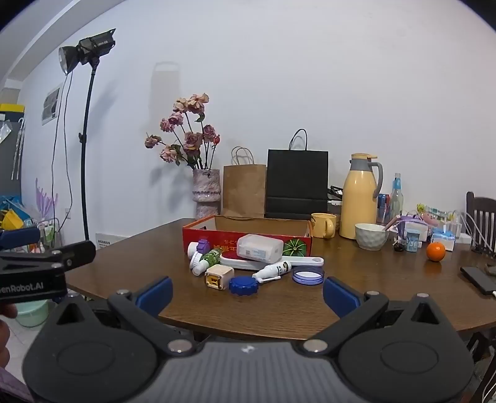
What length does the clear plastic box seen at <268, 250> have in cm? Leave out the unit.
10
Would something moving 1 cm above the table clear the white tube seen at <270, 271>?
no
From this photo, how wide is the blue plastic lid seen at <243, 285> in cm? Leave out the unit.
5
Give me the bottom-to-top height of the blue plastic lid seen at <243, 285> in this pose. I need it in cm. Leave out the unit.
2
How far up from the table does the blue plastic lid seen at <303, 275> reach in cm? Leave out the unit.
2
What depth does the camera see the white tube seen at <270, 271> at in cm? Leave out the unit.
45
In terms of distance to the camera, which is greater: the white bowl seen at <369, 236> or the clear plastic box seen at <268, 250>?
white bowl
